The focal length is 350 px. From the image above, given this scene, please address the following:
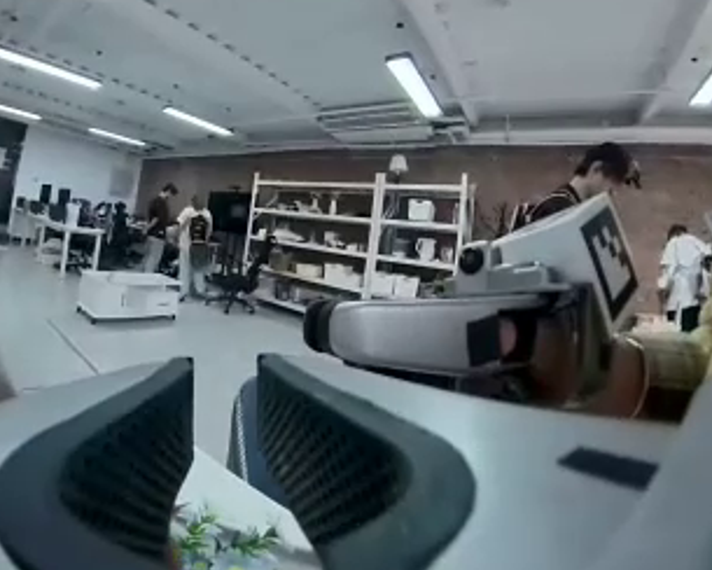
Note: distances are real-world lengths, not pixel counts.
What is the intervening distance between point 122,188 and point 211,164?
4.524 ft

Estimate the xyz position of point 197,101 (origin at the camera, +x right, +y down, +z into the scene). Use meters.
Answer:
(-2.030, -2.457, 3.959)

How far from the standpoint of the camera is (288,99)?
384.1 centimetres

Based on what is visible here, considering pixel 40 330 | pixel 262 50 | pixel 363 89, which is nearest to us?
pixel 40 330

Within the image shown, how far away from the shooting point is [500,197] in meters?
4.23

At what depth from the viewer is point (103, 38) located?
2.25 m

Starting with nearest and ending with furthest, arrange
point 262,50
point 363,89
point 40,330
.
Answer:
point 40,330 < point 262,50 < point 363,89

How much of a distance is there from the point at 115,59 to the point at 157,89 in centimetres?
88.8

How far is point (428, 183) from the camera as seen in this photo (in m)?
4.46

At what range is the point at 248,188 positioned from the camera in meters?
4.60

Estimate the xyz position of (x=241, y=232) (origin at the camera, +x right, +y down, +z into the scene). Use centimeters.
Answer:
(-150.5, -67.7, 456.6)

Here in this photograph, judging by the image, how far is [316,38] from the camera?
104.85 inches

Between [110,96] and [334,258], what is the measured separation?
148.83 inches

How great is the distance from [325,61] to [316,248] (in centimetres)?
235.2

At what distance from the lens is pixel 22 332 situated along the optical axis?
1933 mm

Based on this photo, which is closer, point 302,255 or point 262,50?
point 262,50

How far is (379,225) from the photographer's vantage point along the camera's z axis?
4523 mm

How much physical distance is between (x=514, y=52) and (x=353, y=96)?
1886mm

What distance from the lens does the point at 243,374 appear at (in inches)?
107.59

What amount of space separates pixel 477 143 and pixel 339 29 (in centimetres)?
234.6

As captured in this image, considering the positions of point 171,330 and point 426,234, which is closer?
point 171,330

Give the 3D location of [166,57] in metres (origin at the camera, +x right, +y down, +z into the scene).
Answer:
(-1.842, -2.356, 2.761)

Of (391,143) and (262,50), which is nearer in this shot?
(262,50)
